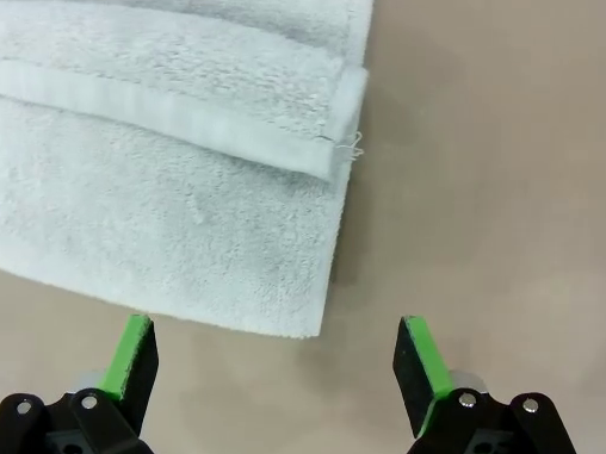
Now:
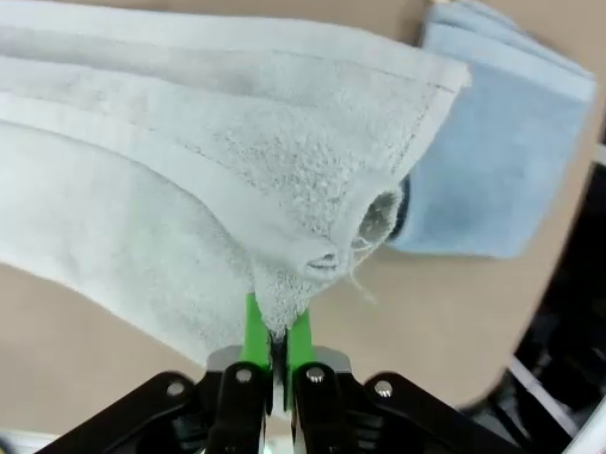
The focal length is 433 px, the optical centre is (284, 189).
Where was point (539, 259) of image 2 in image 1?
out of view
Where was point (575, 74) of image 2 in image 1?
out of view
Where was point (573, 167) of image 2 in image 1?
out of view
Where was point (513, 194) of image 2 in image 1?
out of view
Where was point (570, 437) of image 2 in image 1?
out of view
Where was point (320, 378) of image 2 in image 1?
on the gripper
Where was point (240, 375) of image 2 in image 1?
on the gripper
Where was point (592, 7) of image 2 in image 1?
out of view
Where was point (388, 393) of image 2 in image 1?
on the gripper
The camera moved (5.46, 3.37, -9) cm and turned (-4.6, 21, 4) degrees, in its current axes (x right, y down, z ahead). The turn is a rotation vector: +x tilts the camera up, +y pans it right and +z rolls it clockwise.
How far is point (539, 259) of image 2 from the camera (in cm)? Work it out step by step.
In image 1: out of view, so can't triangulate
Depth ≈ 40.2 cm
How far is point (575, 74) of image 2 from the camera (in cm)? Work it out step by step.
In image 1: out of view, so can't triangulate
Depth ≈ 28.3 cm
